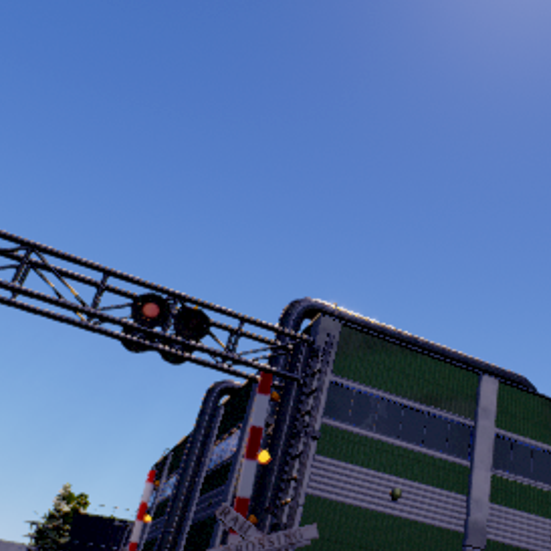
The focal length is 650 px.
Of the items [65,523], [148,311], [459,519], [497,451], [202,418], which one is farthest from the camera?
[65,523]

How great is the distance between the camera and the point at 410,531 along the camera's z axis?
24272 millimetres

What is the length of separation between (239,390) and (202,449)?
3.89 meters

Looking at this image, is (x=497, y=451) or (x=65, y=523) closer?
(x=497, y=451)

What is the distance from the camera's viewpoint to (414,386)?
26925 millimetres

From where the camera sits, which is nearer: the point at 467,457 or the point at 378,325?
the point at 467,457

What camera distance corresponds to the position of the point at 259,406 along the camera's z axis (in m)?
12.3

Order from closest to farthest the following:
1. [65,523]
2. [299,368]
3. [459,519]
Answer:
[299,368] < [459,519] < [65,523]

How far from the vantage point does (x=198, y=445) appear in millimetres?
37638

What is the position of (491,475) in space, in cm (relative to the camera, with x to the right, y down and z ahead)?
(939, 889, 2631)

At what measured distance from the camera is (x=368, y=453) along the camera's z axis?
82.3ft

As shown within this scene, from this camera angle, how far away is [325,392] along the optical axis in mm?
25366

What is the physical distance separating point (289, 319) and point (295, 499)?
1469 cm

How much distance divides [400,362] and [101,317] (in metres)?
16.8

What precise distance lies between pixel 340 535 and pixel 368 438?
12.5ft

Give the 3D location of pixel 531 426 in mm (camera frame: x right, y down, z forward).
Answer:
(11932, 7286, 27961)

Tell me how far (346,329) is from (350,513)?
734cm

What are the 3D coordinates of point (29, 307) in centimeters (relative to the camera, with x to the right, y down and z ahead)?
(-449, 75, 1355)

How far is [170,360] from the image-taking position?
47.3 ft

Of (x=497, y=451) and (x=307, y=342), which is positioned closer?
(x=307, y=342)

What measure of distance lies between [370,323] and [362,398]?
3.70 m

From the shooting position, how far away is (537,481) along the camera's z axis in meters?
26.9

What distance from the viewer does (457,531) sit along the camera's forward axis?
24817 millimetres
